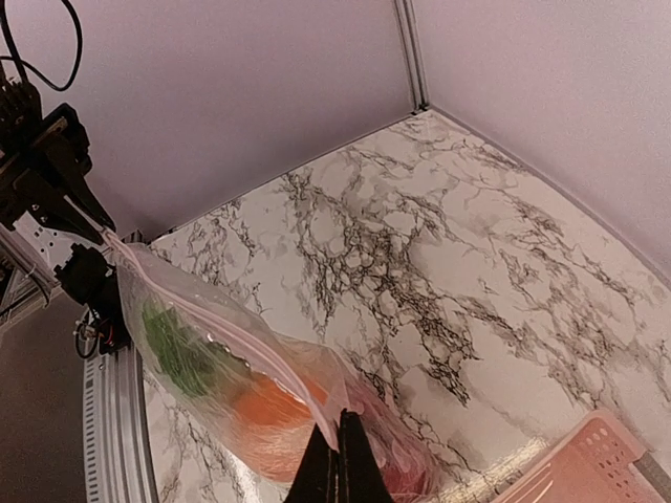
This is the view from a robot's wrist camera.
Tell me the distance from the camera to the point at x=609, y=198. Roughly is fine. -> 415 millimetres
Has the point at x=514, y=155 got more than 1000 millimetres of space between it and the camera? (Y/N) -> N
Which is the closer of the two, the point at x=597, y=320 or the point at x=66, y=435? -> The point at x=597, y=320
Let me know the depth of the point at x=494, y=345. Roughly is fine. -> 373 millimetres
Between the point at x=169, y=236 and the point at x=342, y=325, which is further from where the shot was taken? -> The point at x=169, y=236
